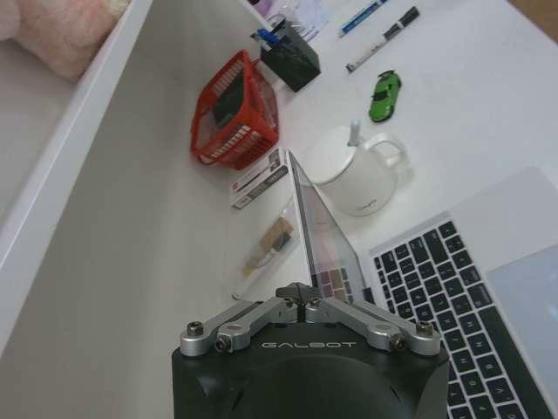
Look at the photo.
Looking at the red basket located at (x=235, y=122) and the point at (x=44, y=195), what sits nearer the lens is the point at (x=44, y=195).
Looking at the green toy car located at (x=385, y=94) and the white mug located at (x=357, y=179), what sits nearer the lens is the white mug.
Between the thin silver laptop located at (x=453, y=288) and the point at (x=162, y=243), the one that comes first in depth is the thin silver laptop located at (x=453, y=288).
